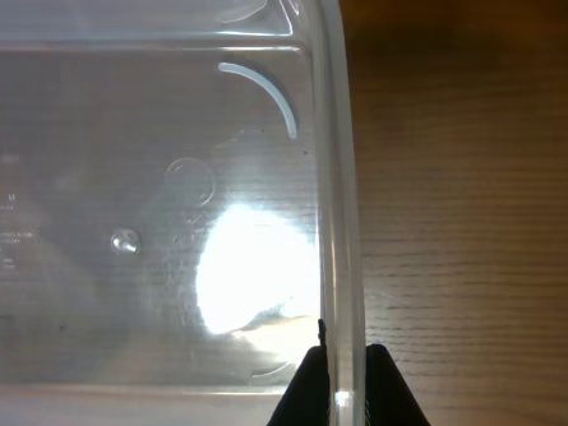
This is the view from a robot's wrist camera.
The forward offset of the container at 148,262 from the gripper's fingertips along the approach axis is 8.8 centimetres.
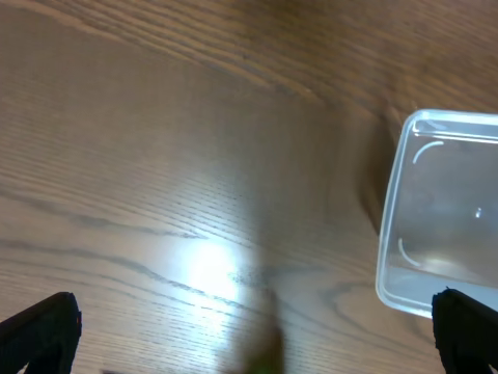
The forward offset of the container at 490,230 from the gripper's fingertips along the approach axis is 28.6 centimetres.
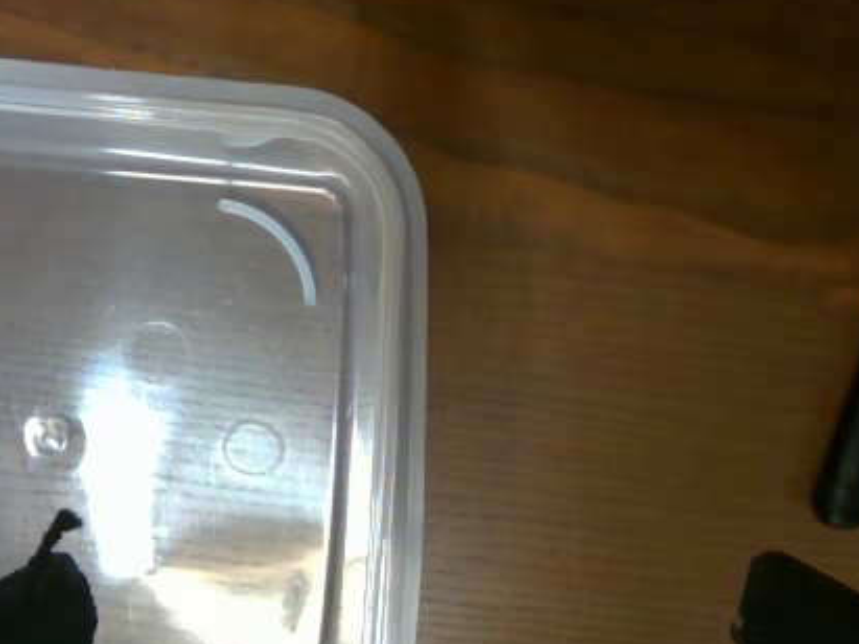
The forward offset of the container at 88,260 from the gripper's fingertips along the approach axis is 11.5 centimetres.
